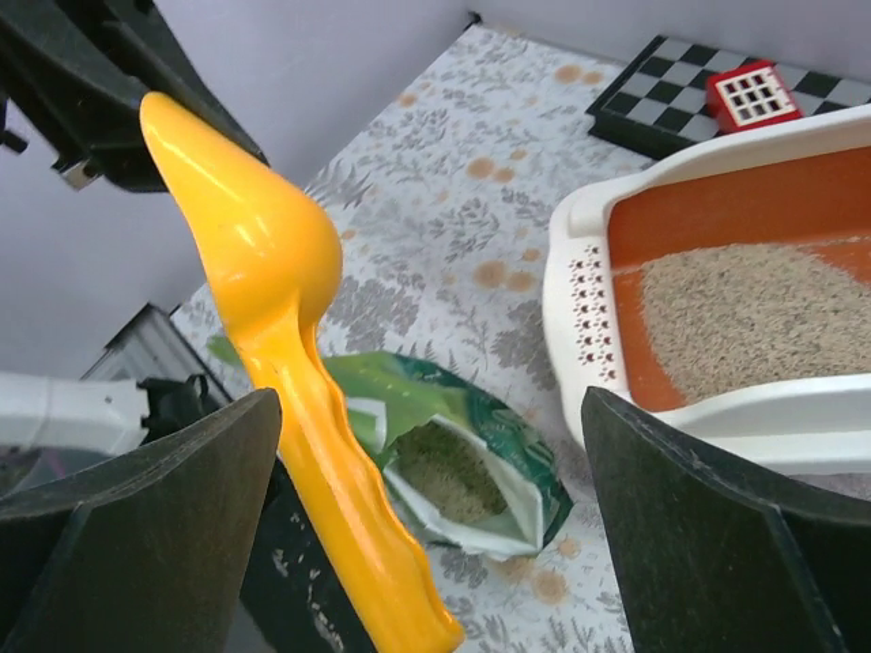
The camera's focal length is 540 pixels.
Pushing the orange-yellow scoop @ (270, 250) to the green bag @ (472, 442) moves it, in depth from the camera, farther
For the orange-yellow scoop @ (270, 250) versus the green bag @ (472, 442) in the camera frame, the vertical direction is up.
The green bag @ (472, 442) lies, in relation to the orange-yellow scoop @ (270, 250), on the right side of it in the image.
